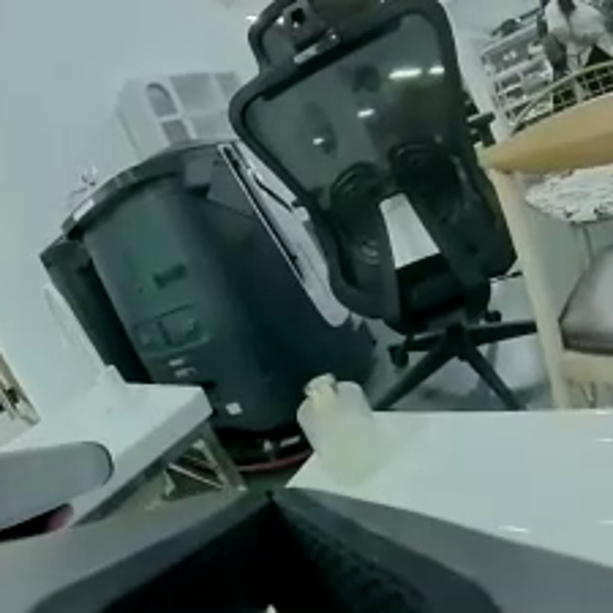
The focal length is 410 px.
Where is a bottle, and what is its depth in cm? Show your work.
Position in the image: (339, 423)
Endpoints: (312, 442), (373, 412)
Apparent size = √((373 - 312)² + (442 - 412)²) = 68 px
Real size ≈ 6.4 cm
Distance = focal length × real size / apparent size = 410 × 6.4 / 68 = 38.6 cm
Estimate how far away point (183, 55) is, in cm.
289.8
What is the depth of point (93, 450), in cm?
17.0
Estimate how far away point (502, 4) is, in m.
3.984
